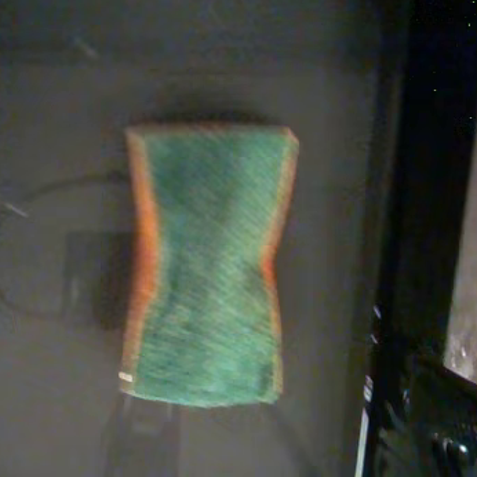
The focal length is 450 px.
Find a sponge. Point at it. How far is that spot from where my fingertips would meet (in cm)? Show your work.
Where the fingertips would meet: pixel (186, 388), depth ~ 9.5 cm
Sponge: pixel (206, 279), depth ~ 15.1 cm
Forward = object depth - fingertip depth = 15.1 - 9.5 = 5.6 cm
Right of the fingertips ~ 0.6 cm
Down from the fingertips ~ -1.7 cm
Distance = sqrt(forward**2 + right**2 + down**2) = sqrt(5.6**2 + 0.6**2 + (-1.7)**2) = 5.9 cm
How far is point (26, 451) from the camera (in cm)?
18.2
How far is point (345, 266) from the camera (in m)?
0.179
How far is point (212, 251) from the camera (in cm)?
15.0
